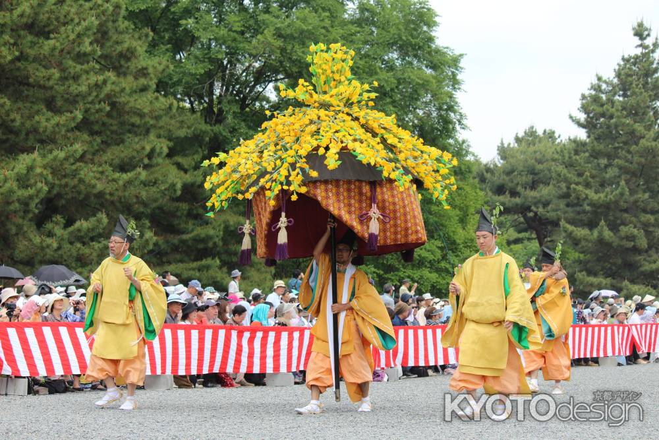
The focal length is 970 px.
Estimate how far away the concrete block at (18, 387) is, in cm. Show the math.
Opposite edges: (6, 386), (28, 386)
Physical size ≈ 27.4 cm
Apparent size = 28 - 6 = 22 px
Distance = focal length × physical size / apparent size = 970 × 27.4 / 22 = 1208.1 cm
